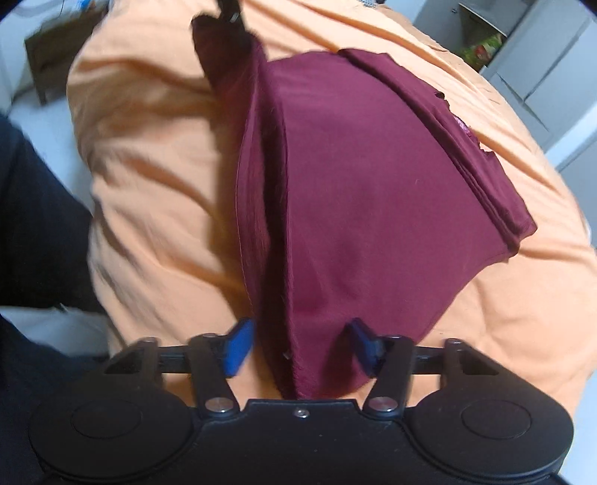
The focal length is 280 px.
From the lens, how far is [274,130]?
0.572 ft

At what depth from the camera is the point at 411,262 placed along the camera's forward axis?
23.3cm

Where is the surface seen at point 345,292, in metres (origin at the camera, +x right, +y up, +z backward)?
(0.029, -0.024, -0.195)

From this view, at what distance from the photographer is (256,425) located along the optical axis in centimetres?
5.2

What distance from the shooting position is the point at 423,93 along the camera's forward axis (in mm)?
388

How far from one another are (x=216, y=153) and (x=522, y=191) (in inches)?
22.55

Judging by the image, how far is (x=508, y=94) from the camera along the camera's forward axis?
5.747 feet

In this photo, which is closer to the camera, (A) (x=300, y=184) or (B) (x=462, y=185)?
(A) (x=300, y=184)

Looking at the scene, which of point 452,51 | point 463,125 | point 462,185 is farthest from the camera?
point 452,51

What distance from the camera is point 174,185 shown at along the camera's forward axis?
0.653 feet

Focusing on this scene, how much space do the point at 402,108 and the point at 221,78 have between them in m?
0.26

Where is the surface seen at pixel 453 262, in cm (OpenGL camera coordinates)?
(15.7, -0.4, -26.3)

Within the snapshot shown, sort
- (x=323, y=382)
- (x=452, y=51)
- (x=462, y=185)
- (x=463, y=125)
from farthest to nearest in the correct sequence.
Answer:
(x=452, y=51) → (x=463, y=125) → (x=462, y=185) → (x=323, y=382)

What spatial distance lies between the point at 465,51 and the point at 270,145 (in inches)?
141.10

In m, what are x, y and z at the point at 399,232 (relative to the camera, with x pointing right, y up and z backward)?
(0.085, 0.023, -0.237)

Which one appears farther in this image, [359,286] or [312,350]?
[359,286]

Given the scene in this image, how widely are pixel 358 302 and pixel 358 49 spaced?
1.431 ft

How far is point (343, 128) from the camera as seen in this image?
0.881ft

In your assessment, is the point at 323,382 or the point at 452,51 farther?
the point at 452,51

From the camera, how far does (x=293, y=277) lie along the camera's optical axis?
6.06 inches

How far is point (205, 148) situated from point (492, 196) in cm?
36.7

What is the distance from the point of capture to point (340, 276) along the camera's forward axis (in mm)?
198

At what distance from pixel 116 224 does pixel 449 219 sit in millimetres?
323
